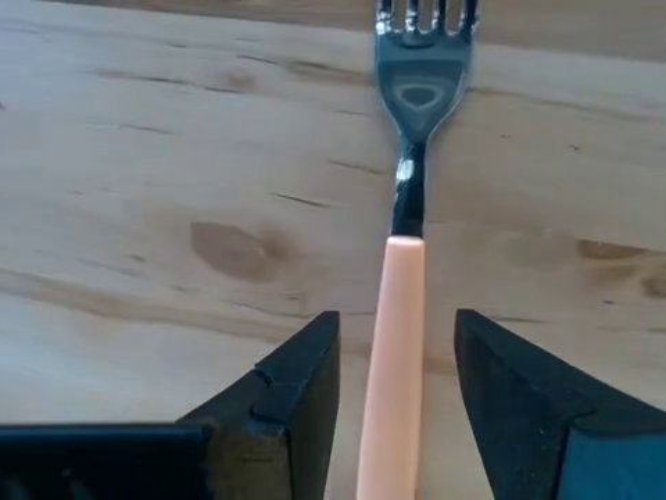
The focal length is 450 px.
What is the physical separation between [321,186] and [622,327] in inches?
3.72

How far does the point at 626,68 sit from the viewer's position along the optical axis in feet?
0.333

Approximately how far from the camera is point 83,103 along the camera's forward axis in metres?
0.139

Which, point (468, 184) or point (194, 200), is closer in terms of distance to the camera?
point (468, 184)

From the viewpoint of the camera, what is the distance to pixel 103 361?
176 mm

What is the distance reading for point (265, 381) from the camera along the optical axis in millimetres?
70

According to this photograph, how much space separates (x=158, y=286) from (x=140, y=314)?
0.048 feet

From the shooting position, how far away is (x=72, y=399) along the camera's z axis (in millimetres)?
187

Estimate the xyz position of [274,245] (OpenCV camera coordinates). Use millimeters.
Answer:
(-18, -2, 141)

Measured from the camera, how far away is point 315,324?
0.312ft

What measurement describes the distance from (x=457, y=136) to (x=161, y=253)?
0.328 feet

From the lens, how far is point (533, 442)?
0.222 feet

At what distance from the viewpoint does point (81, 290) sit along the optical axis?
16.6cm

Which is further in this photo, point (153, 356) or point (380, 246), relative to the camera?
point (153, 356)

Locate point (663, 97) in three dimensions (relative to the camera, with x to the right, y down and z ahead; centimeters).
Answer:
(7.8, -3.6, 10.2)

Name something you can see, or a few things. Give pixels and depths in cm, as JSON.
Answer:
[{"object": "fork", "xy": [397, 320], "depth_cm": 13.4}]

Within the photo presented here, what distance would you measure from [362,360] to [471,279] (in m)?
0.045

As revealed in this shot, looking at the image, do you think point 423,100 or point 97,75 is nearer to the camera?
point 423,100
